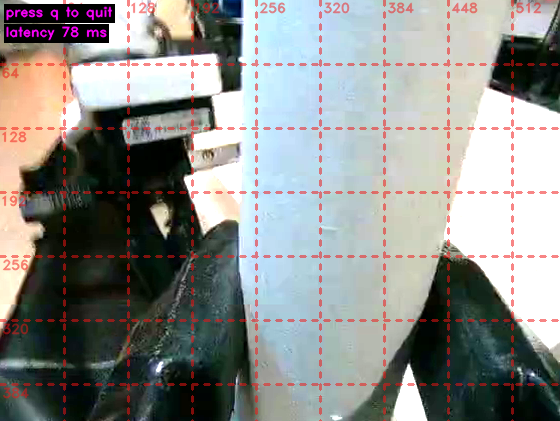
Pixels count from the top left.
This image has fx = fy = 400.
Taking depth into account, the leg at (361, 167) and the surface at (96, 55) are 21.8 centimetres apart.
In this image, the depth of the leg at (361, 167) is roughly 5.1 centimetres.
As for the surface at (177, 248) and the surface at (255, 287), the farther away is the surface at (177, 248).
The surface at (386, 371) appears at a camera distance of 7.2 centimetres.
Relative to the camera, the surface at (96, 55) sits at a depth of 22.0 centimetres.
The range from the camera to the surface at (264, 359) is 7.2 centimetres.
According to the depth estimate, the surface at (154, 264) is 22.7 centimetres from the camera.
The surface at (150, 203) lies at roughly 23.1 centimetres from the camera.
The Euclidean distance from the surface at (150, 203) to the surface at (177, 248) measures 3.1 centimetres.
